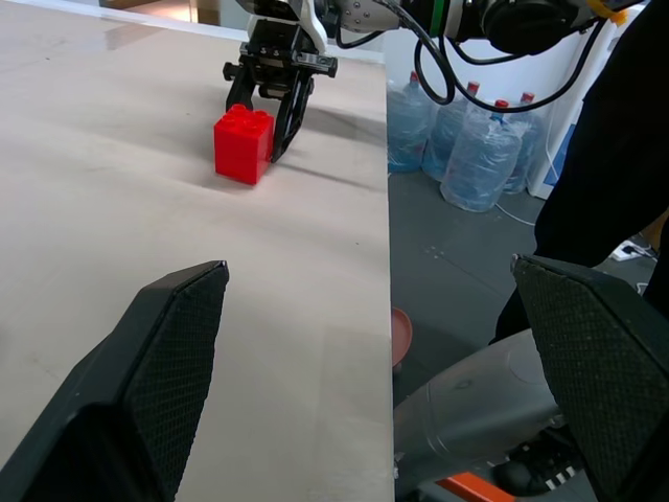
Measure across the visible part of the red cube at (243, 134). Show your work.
Physical size ~ 5.2 cm
Edge pixels: (241, 181), (245, 106)
Apparent size = sqrt((245 - 241)**2 + (181 - 106)**2) = 75 px
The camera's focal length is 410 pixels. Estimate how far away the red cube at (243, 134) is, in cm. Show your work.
Depth = focal length * physical size / apparent size = 410 * 5.2 / 75 = 28.4 cm
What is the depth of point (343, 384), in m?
0.177
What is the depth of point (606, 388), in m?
0.067
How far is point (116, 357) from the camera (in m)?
0.061
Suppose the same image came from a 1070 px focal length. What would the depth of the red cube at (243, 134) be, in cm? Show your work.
Depth = focal length * physical size / apparent size = 1070 * 5.2 / 75 = 74.2 cm
